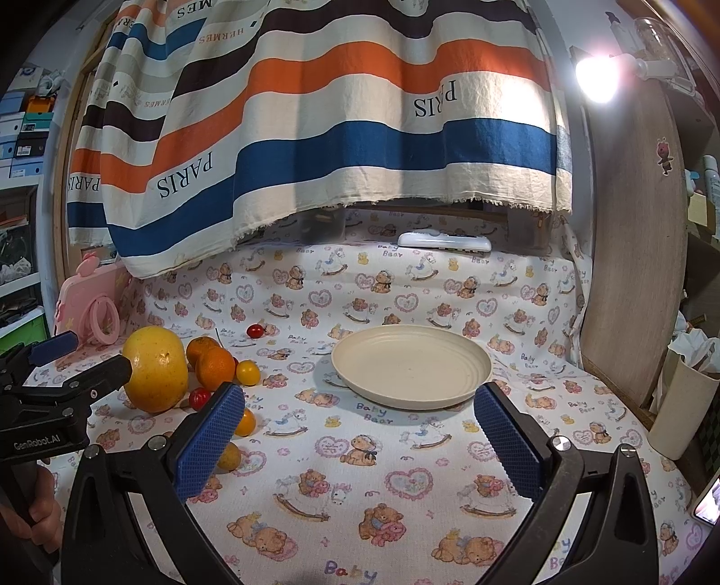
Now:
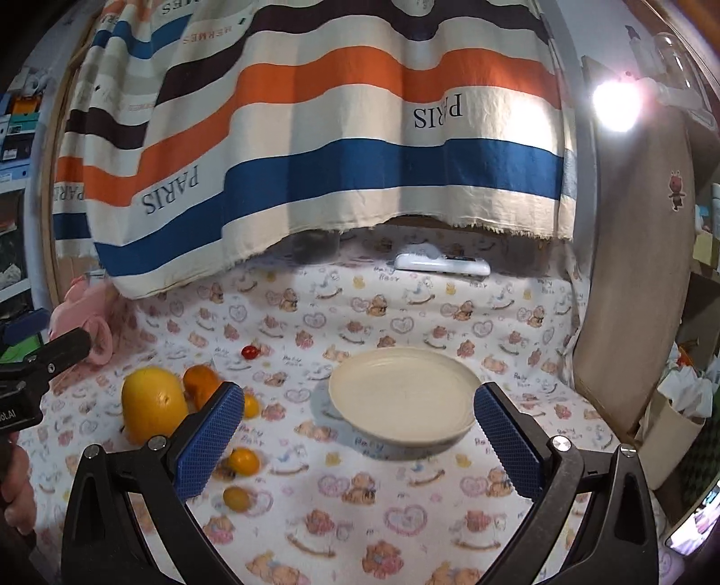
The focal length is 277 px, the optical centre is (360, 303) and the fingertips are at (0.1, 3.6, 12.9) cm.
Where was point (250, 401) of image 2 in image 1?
[252, 370]
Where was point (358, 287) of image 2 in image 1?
[363, 263]
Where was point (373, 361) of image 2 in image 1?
[377, 337]
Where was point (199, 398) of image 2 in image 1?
[201, 362]
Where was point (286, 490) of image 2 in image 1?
[281, 451]
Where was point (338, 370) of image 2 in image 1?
[342, 344]
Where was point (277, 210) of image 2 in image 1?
[285, 188]
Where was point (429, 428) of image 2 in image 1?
[434, 397]
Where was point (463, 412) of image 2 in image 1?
[469, 384]
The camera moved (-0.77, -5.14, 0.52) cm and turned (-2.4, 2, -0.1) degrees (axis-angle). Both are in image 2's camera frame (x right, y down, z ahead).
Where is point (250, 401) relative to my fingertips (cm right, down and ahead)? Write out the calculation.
Match in image 1: (252, 370)
Lens distortion: too large to triangulate
Estimated depth ~ 28.8 cm
Right of the camera ~ -12.7 cm
Down from the camera ~ 11.3 cm
From the fingertips = (right, down, depth) - fingertips = (-12.7, 11.3, 28.8) - (0.1, 3.6, 12.9) = (-12.8, 7.7, 15.9) cm
Between the fingers? no
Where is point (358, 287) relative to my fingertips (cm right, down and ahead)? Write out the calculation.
Match in image 1: (363, 263)
Lens distortion: small
Corrected for the turn = (363, 263) rotated by (2.4, -2, 0.1) degrees = (353, 251)
Disparity in y = 251 - 287 = -36 px
Pixels from centre = 251 - 303 = -52 px
Depth = (focal length * move down - pixels from centre * move ahead) / disparity = (277 * (-5.14) - (-52) * 0.52) / (-36) = (-1423.78 - (-27.04)) / (-36) = -1396.74 / (-36) = 38.8 cm
Right of the camera = (x - centre x) * depth / focal length = (358 - 360) * 38.8 / 277 = -0.3 cm
Down from the camera = (y - centre y) * depth / focal length = (287 - 303) * 38.8 / 277 = -2.2 cm
From the fingertips = (right, down, depth) - fingertips = (-0.3, -2.2, 38.8) - (0.1, 3.6, 12.9) = (-0.4, -5.8, 25.9) cm
Between the fingers? no
